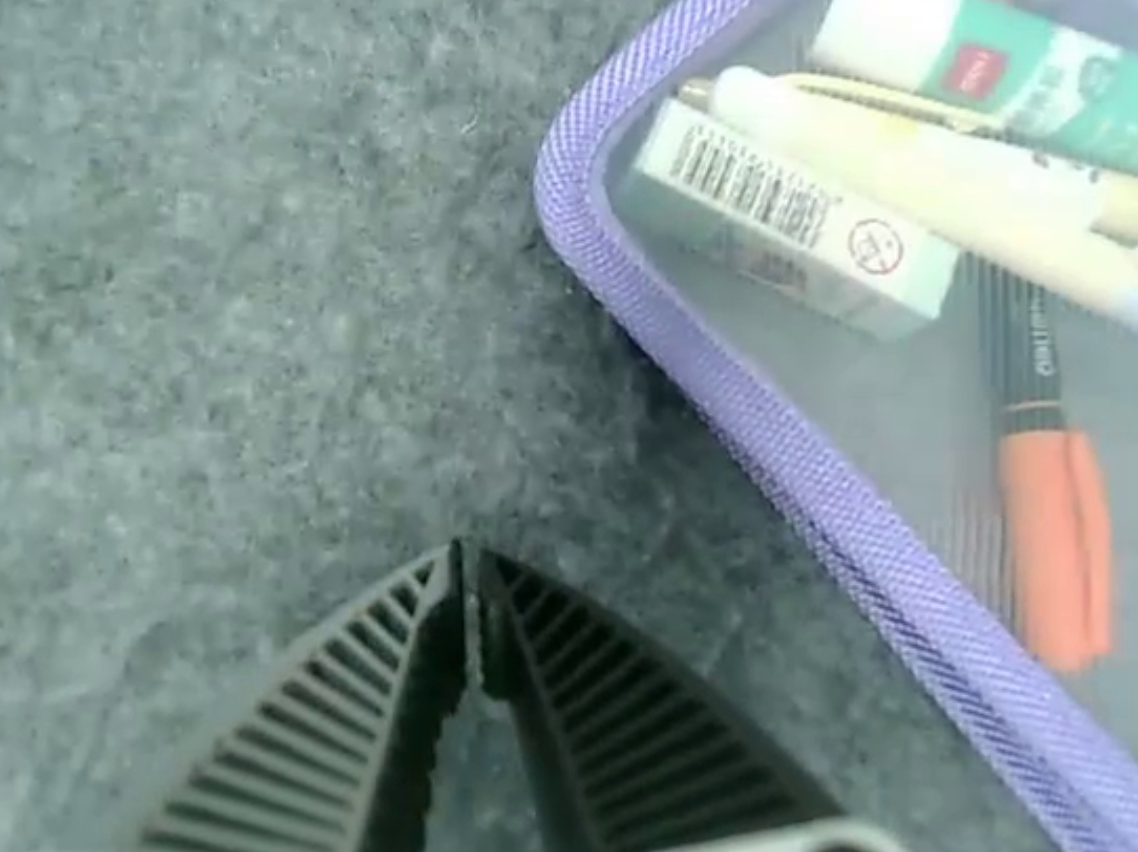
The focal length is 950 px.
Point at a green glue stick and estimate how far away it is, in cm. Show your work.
Pixel: (1063, 91)
Edges: (1008, 132), (1048, 22)
Size in pixels = √((1048 − 1008)² + (132 − 22)²) = 117 px
Real size ≈ 2.0 cm
Depth = focal length × real size / size in pixels = 950 × 2.0 / 117 = 16.2 cm
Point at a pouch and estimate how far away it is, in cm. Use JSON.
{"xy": [872, 418], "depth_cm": 17.3}
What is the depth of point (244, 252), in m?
0.156
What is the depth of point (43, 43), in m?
0.157
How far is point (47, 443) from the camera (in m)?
0.142
